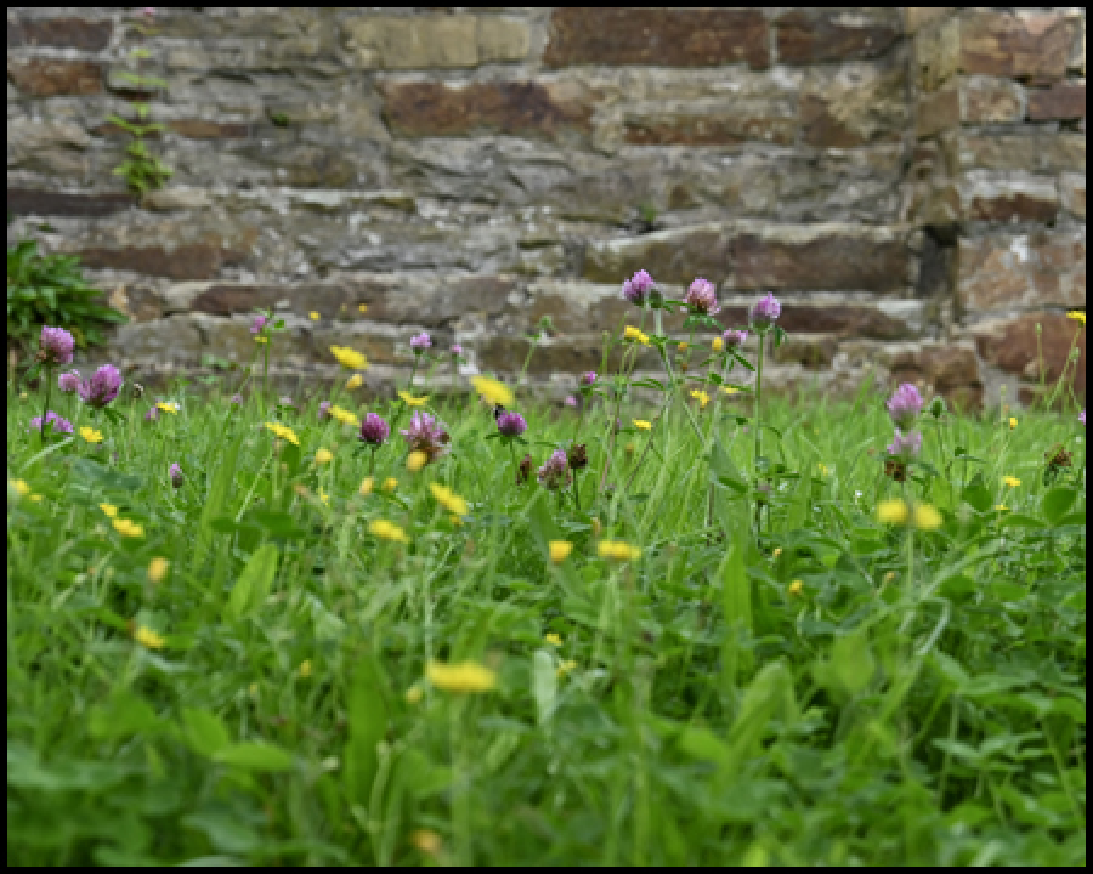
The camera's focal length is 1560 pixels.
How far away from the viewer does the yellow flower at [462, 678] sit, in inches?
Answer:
Estimated at 20.8 inches.
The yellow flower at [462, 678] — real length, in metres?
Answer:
About 0.024 metres, I think.
